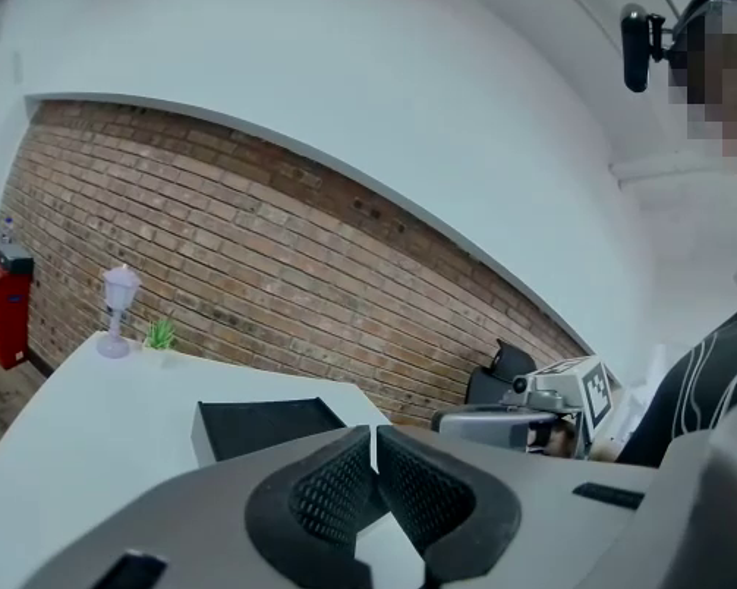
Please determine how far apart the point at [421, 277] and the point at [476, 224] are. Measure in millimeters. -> Around 294 mm, point to point.
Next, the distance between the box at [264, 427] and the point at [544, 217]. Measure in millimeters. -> That's roughly 1257 mm.
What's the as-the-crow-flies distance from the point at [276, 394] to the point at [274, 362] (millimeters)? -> They're about 307 mm apart.
